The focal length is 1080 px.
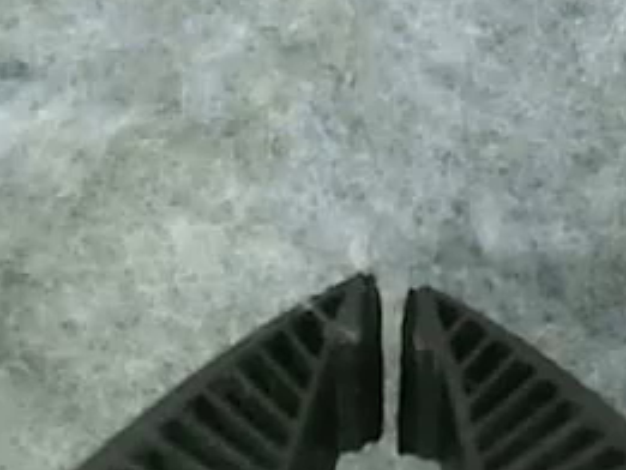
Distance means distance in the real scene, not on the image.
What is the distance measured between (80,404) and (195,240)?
25mm

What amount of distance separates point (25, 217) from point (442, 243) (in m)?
0.05

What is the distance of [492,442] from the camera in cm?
10.7

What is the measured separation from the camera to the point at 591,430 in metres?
0.10

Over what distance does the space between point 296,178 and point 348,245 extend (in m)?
0.01

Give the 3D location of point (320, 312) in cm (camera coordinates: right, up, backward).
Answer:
(0.1, -0.9, -12.3)

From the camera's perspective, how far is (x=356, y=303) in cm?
12.6

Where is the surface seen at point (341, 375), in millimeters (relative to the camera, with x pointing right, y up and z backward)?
(3, -15, -119)

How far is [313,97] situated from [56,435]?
5.3 centimetres

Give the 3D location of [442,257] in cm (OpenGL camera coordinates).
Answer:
(1.7, -0.3, -14.5)

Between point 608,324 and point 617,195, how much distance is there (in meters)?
0.02

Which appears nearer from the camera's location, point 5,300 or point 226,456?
point 226,456

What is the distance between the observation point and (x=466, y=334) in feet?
0.40

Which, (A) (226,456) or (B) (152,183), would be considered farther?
(B) (152,183)

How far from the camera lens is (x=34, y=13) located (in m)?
0.15

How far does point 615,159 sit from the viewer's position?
14.3cm

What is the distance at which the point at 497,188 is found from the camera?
14.4cm

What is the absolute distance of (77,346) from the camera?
0.14 m

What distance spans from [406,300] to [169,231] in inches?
1.30

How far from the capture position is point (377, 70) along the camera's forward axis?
0.15 m
